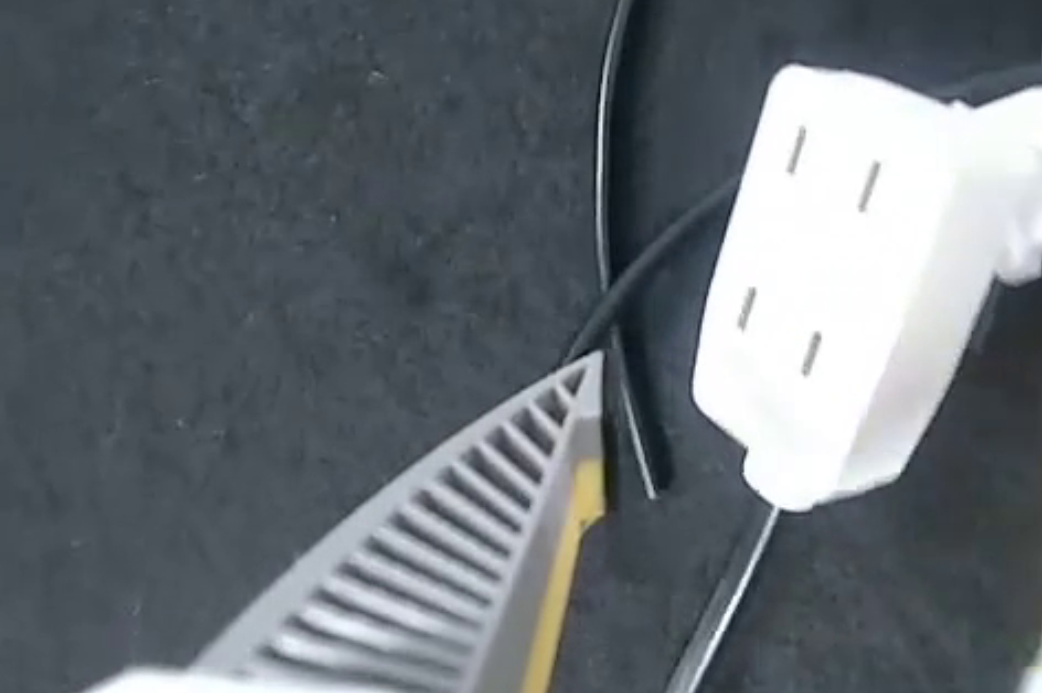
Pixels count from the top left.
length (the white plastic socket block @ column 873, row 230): 5.0 centimeters
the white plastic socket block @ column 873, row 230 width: 3.0 centimeters
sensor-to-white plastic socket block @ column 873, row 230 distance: 11.0 centimeters
